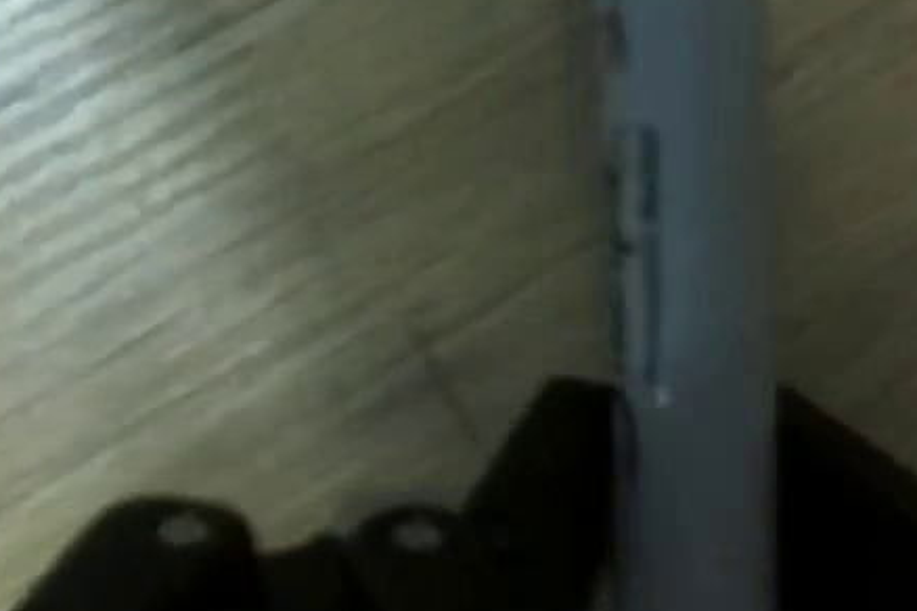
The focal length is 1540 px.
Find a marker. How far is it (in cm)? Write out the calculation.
Pixel: (683, 160)
Edges: (617, 269), (769, 263)
Apparent size = √((769 - 617)² + (269 - 263)²) = 152 px
True size ≈ 1.5 cm
Depth = focal length · true size / apparent size = 1540 · 1.5 / 152 = 15.2 cm
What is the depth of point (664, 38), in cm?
14.8
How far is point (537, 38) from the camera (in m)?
0.171
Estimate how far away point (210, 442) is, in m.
0.169
